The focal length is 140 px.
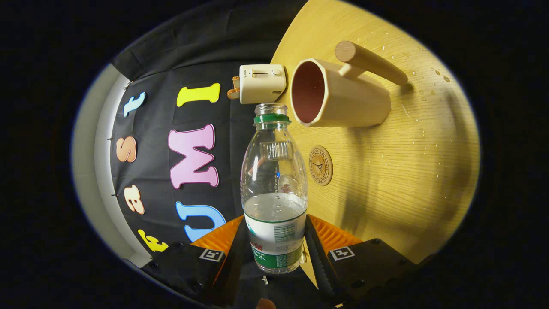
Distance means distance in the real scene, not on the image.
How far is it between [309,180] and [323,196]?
0.221 feet

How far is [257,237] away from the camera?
0.347 ft

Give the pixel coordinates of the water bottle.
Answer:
[274,188]

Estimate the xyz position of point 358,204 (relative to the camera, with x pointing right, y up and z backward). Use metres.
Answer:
(0.130, -0.084, -0.193)

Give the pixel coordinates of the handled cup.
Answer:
[343,96]

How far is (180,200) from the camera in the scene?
0.585 metres

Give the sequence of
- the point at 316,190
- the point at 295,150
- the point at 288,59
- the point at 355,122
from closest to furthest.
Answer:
1. the point at 295,150
2. the point at 355,122
3. the point at 316,190
4. the point at 288,59

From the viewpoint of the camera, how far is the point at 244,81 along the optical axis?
348 mm

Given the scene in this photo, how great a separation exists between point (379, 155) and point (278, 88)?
364 millimetres

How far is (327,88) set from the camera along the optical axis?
93mm

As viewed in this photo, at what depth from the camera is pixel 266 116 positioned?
0.348 feet

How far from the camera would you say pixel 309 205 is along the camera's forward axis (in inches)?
13.53

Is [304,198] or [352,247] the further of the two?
[304,198]

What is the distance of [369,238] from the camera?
156 millimetres

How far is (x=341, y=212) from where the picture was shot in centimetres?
23.1

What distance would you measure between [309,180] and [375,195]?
0.633ft

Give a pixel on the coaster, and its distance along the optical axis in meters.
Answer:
[321,165], 0.292 meters

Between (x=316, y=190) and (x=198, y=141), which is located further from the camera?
(x=198, y=141)

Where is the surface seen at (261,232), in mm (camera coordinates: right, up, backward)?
(-14, -68, -102)

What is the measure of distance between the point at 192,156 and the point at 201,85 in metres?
0.504
